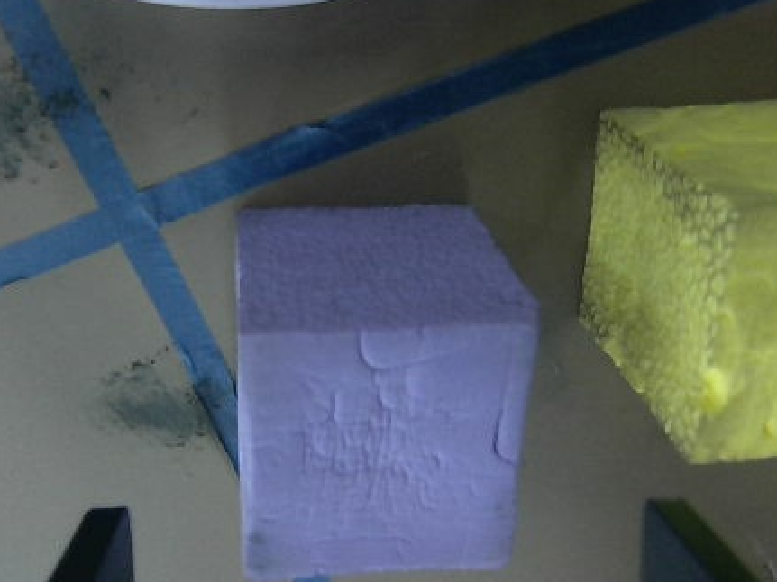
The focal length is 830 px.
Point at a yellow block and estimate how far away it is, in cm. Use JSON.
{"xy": [754, 276], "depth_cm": 15.4}
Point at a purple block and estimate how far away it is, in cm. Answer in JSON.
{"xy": [374, 393], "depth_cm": 15.6}
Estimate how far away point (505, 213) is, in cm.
21.0
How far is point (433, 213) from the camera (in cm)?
20.1
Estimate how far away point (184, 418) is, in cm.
22.8
